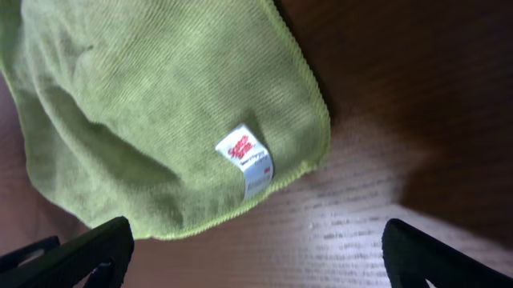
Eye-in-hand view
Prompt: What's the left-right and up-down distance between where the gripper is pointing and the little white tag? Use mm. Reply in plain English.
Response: Roughly 8 mm to the left and 14 mm up.

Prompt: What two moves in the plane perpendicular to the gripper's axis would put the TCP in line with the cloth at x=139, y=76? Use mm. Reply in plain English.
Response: Aligning the claw with the cloth at x=139, y=76 in the end effector's frame takes 74 mm to the left and 41 mm up.

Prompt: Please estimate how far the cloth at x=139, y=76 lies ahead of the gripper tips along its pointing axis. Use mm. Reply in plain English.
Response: Close to 96 mm.

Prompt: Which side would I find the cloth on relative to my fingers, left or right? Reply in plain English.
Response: My answer: left.

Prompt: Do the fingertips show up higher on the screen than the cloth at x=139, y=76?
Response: No.

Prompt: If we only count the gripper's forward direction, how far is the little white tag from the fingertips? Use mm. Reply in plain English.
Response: Around 47 mm forward.

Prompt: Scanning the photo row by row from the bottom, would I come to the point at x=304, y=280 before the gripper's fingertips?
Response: Yes.

